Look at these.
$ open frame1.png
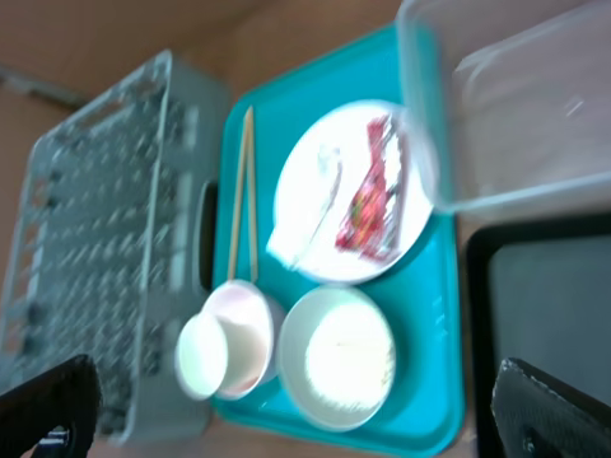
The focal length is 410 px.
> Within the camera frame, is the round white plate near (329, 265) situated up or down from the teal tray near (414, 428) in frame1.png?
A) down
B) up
B
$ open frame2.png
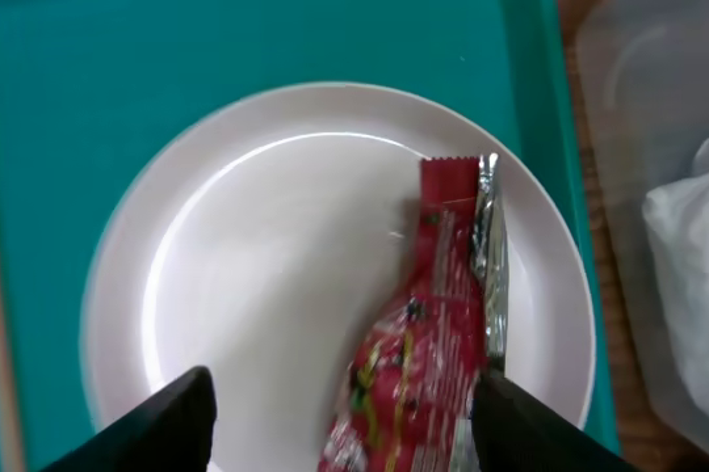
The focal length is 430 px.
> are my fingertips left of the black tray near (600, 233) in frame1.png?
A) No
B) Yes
B
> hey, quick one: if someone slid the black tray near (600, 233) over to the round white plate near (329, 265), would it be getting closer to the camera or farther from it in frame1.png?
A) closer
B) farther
B
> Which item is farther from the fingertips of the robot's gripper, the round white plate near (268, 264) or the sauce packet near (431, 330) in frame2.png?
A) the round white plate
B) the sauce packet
A
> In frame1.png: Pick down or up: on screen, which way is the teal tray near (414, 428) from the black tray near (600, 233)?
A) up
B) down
B
